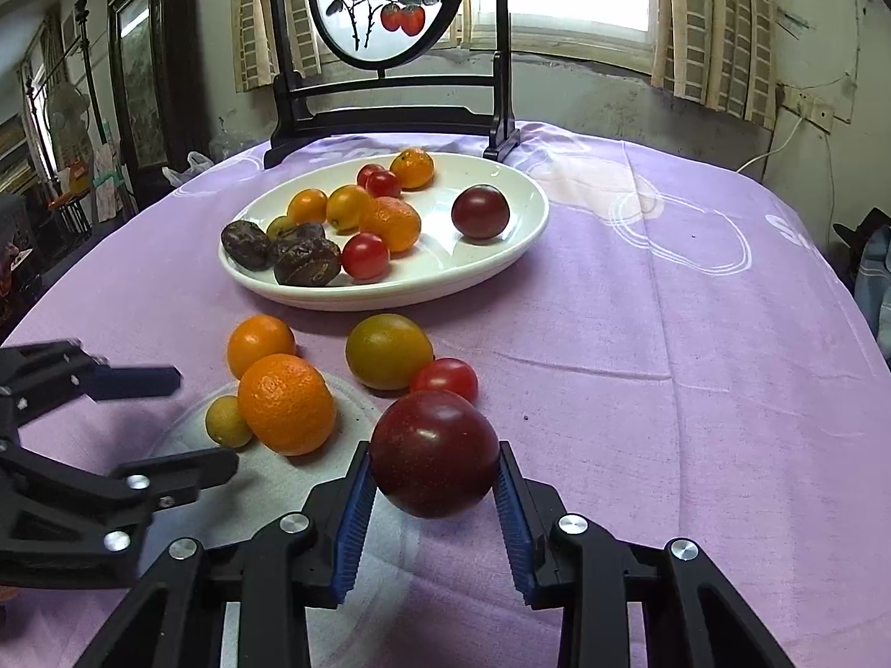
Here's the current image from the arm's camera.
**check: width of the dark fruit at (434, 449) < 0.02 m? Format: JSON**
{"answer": false}

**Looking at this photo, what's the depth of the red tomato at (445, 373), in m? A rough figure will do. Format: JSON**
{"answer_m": 0.17}

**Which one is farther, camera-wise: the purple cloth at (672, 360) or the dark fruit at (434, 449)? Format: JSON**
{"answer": "purple cloth"}

